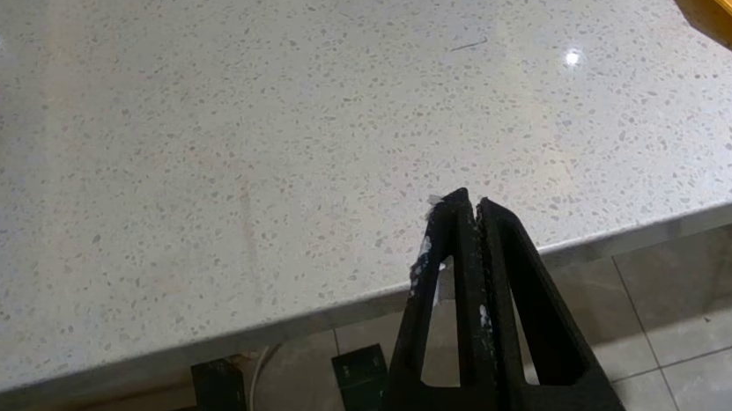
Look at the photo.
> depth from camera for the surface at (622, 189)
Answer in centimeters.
approximately 32.3 centimeters
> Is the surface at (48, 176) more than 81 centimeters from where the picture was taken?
nope
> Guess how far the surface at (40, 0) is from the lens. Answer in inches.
approximately 17.4 inches
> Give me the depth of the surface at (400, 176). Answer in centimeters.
approximately 34.4 centimeters
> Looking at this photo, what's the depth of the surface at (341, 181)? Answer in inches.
approximately 13.7 inches
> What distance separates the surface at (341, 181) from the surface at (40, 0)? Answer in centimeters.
approximately 27.3 centimeters
